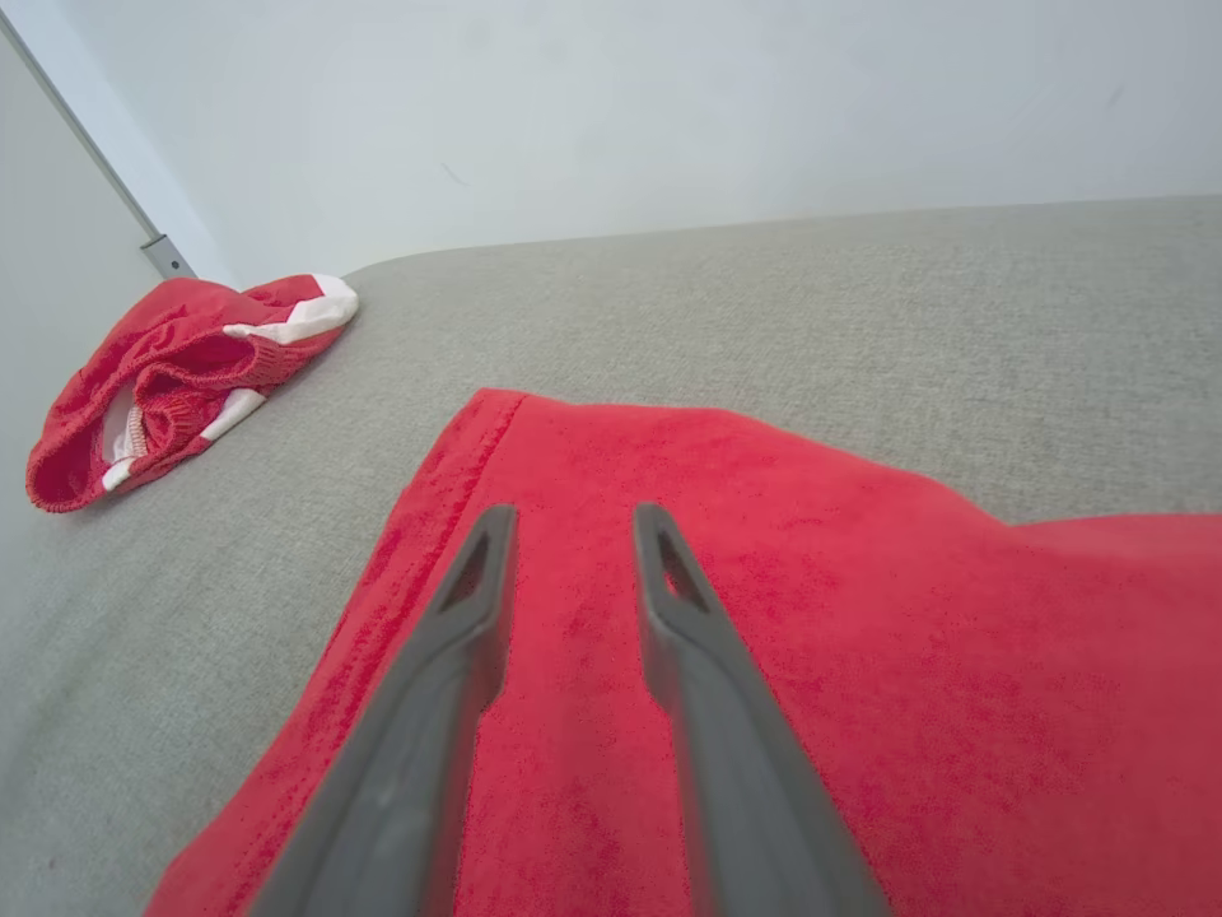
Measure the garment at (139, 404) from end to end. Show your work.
True span ≈ 21.2 cm
Edge pixels: (31, 498), (286, 278)
Span in pixels = √((286 − 31)² + (498 − 278)²) = 337 px
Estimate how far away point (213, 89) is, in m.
0.753
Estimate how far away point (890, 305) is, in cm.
23.9
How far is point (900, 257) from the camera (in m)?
0.270
